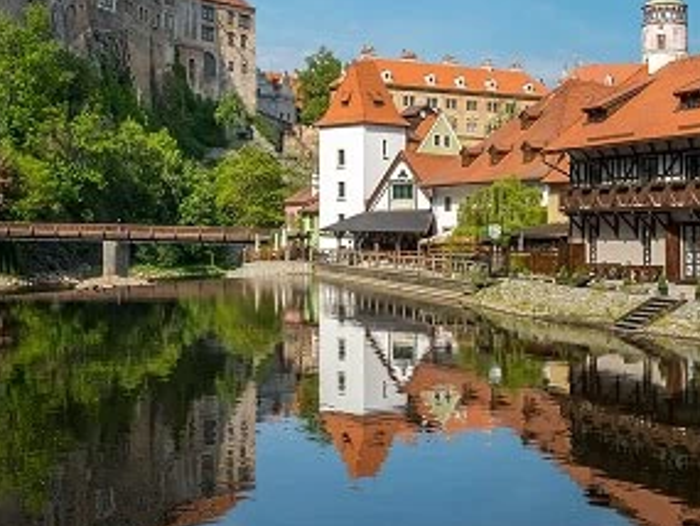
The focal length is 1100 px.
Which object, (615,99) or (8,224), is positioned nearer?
(615,99)

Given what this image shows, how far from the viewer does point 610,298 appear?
136ft

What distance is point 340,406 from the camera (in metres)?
25.9

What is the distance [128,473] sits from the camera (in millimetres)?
18608

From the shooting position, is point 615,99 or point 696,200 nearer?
point 696,200

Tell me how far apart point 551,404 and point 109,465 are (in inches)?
401

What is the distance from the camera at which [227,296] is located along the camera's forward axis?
63.6m

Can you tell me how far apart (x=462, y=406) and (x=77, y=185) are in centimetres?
5973

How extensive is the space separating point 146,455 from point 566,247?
35.7 metres

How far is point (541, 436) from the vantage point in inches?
837

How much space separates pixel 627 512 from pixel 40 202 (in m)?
64.6

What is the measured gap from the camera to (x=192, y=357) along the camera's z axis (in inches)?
1360

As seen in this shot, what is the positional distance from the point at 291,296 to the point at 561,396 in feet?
127

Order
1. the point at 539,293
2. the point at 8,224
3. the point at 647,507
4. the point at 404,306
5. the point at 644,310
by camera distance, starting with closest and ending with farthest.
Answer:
the point at 647,507 → the point at 644,310 → the point at 539,293 → the point at 404,306 → the point at 8,224

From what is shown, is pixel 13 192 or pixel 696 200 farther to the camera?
pixel 13 192

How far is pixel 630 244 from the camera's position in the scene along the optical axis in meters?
46.3

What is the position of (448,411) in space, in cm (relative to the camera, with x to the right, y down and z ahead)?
(219, 325, 2453)

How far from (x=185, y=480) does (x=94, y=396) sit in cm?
894

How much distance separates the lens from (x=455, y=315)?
159 feet

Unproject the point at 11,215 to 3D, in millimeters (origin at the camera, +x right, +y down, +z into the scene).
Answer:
(-22375, -3260, 74423)

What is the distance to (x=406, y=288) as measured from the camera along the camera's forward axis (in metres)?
63.3

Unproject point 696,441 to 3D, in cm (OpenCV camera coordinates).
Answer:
(624, 319, 1981)

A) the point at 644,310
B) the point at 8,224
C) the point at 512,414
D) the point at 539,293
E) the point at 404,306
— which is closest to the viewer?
the point at 512,414
